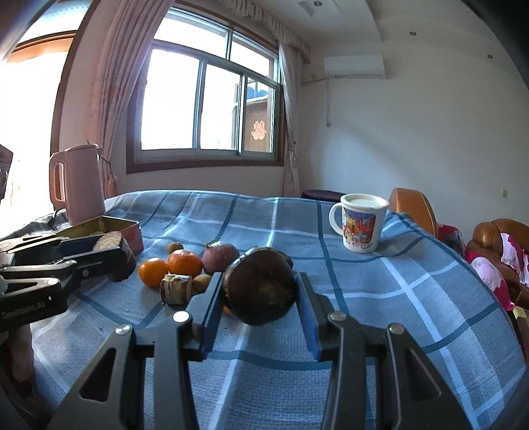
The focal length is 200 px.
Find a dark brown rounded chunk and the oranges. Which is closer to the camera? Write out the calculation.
Dark brown rounded chunk: pixel (261, 287), depth ≈ 10.0 cm
Oranges: pixel (153, 271), depth ≈ 22.0 cm
Depths: 10.0 < 22.0
Closer to the camera: dark brown rounded chunk
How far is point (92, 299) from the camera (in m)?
0.173
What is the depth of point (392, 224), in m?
0.379
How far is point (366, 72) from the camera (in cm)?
161.0
